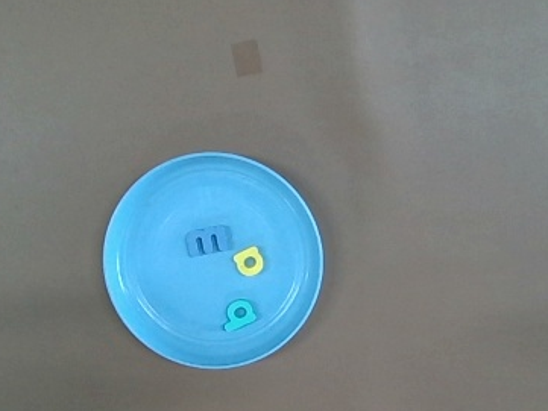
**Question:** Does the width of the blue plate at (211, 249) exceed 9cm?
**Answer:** Yes

